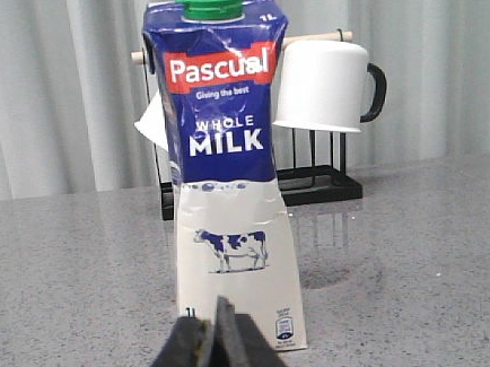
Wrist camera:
If the camera swivels sideways, in which direction, right or left, is the cup lost before it is ever centred? Format: JSON Answer: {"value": "left"}
If an object sitting exactly at the photo's centre swapped places with the cup, which way would the cup move, left or right? Format: JSON Answer: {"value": "left"}
